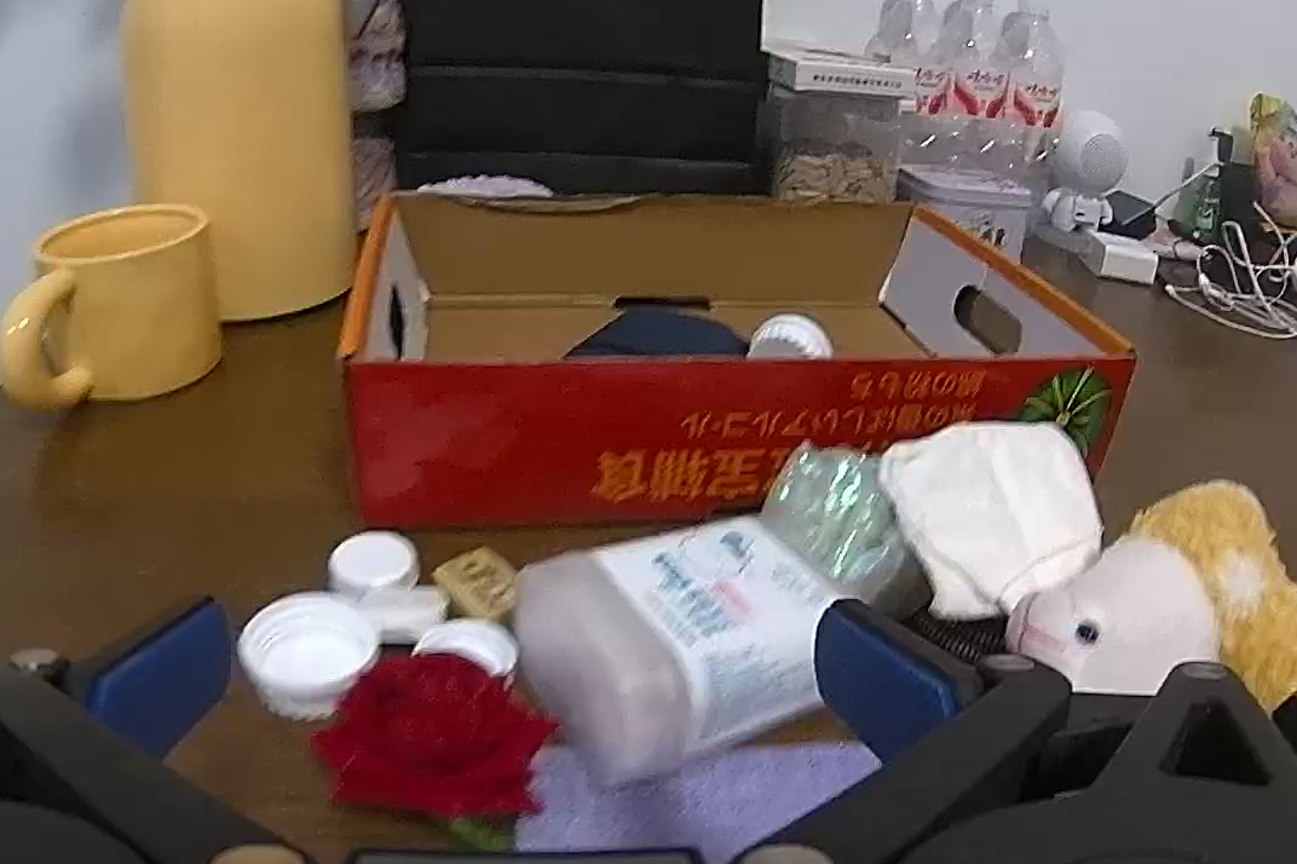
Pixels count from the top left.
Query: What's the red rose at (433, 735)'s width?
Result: 2.0 in
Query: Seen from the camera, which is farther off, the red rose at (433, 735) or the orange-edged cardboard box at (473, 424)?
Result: The orange-edged cardboard box
